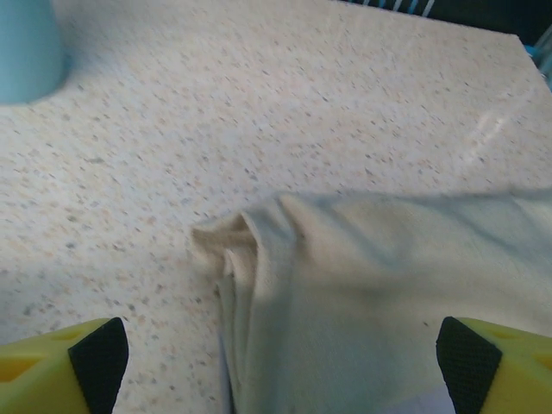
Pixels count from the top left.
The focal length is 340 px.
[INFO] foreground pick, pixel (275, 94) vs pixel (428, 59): pixel (275, 94)
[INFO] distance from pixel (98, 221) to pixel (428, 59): 34.6 cm
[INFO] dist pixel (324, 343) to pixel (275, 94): 20.6 cm
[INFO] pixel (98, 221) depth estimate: 19.4 cm
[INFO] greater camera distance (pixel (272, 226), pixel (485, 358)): pixel (272, 226)
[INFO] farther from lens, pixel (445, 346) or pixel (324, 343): pixel (324, 343)
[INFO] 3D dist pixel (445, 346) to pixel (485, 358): 1.7 cm
